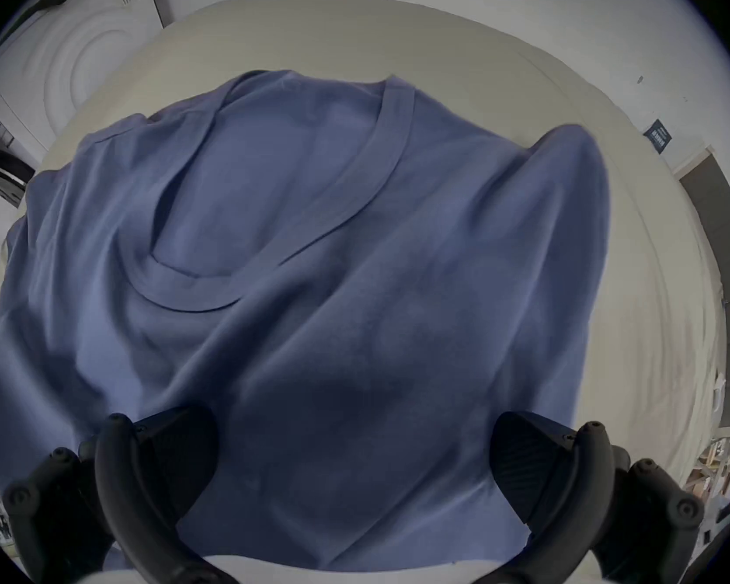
Estimate the camera's range to the spot at (571, 363). Use m. Leave out the unit.
Answer: 0.081
From the viewpoint of this shot, is the spot at (509, 364) under 0.05 meters away?
Answer: no
the spot at (371, 99) further from lens than the spot at (338, 302)
Answer: yes
So how far away from us is the spot at (207, 304) in this picture? Use m. Leave out the unit.
Answer: 0.085
